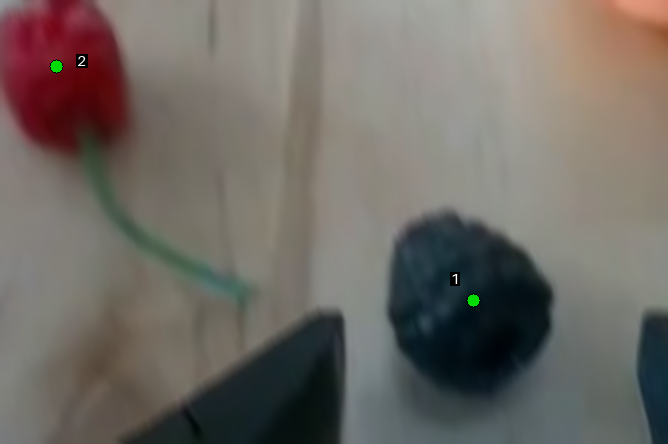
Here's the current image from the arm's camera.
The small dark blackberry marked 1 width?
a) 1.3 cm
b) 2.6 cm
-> b) 2.6 cm
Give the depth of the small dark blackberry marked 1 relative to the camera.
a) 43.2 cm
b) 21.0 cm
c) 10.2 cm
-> c) 10.2 cm
